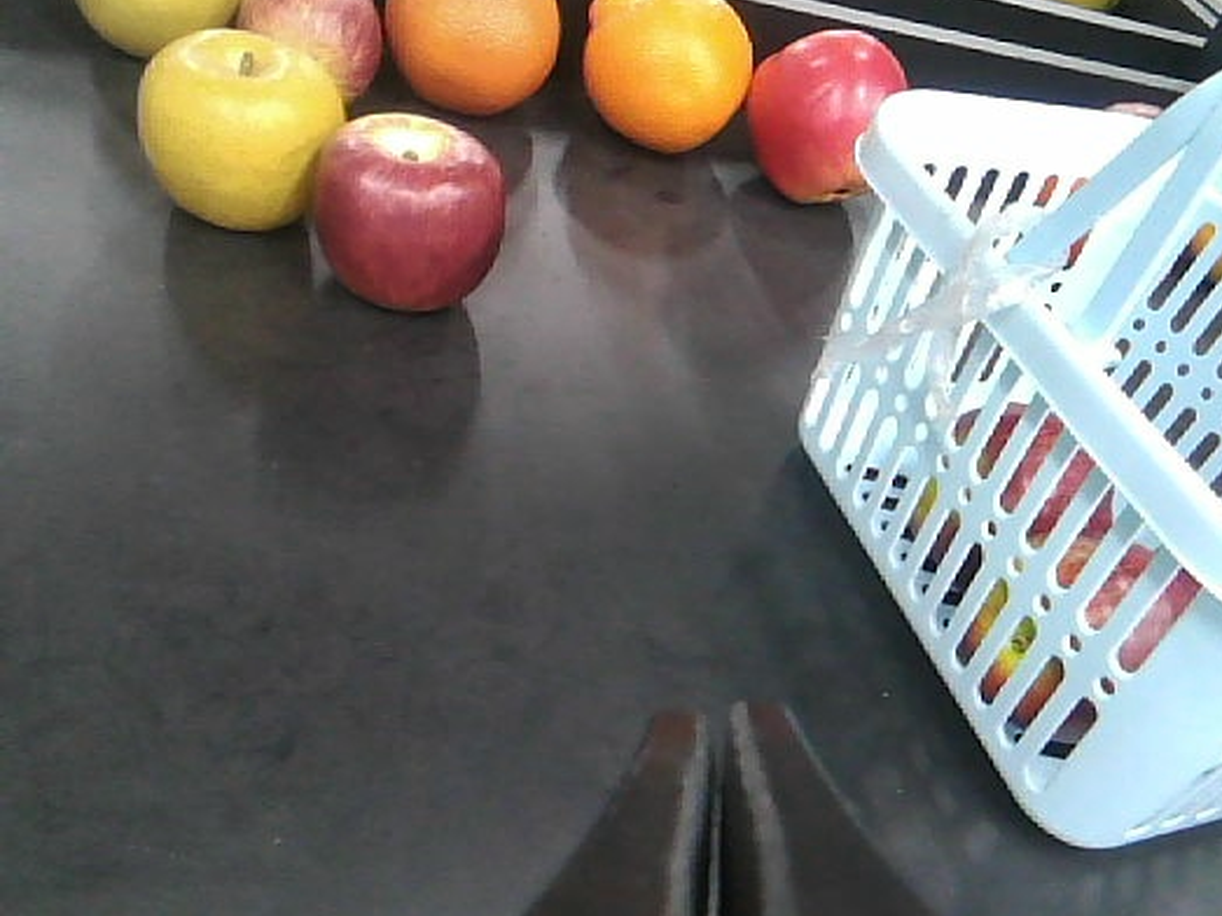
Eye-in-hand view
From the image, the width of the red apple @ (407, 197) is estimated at 7.6cm.
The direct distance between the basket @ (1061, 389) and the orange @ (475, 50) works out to 41.1cm.
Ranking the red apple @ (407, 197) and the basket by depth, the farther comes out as the red apple.
